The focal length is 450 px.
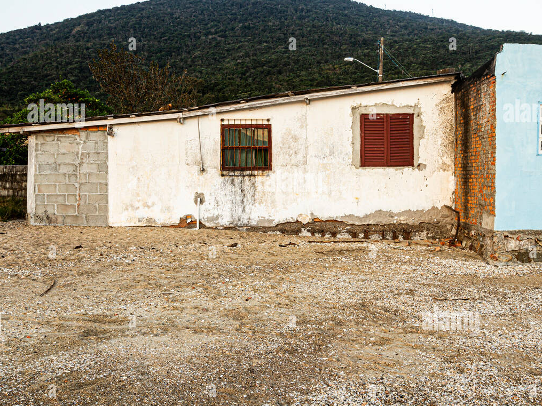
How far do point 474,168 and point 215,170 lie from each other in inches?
232

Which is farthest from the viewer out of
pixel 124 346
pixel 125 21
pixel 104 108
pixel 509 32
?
pixel 125 21

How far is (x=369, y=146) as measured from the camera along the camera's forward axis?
1073cm

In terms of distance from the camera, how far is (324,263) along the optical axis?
853 centimetres

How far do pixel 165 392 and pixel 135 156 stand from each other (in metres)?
8.67

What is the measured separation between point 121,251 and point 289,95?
5.10 m

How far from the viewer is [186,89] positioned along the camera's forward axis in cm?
3092

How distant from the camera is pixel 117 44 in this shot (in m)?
52.0

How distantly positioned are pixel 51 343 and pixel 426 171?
8.68 meters

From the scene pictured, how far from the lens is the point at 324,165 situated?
35.5 feet

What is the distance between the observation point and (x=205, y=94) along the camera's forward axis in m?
32.9

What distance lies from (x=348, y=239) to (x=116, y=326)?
6648 millimetres

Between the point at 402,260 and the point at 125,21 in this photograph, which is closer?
the point at 402,260

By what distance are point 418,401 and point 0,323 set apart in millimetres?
4535

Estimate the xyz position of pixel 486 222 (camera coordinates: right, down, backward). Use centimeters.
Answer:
(424, 39, -870)

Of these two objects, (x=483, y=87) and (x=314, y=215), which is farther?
(x=314, y=215)

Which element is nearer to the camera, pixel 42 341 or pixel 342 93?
pixel 42 341

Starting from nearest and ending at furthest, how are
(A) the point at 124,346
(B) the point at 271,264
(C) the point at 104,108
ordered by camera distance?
(A) the point at 124,346 < (B) the point at 271,264 < (C) the point at 104,108

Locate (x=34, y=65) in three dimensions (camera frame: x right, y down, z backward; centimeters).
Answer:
(-2153, -1259, -4270)

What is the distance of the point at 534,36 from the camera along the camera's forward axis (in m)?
40.0

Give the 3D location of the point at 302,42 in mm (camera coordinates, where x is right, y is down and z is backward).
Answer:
(3241, -16313, -46239)

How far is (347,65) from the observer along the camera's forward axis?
1433 inches

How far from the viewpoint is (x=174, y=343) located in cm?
456
